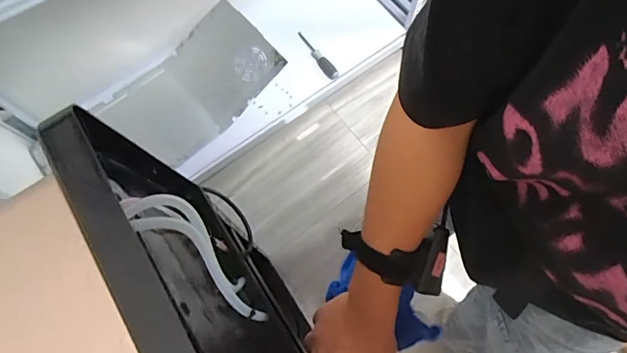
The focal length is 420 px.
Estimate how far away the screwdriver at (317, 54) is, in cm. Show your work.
Opposite edges: (298, 32), (336, 79)
Actual size across the view ≈ 20.1 cm
Size in the image = √((336 − 298)² + (79 − 32)²) = 60 px
Depth = focal length × actual size ÷ size in the image = 420 × 20.1 ÷ 60 = 140.7 cm
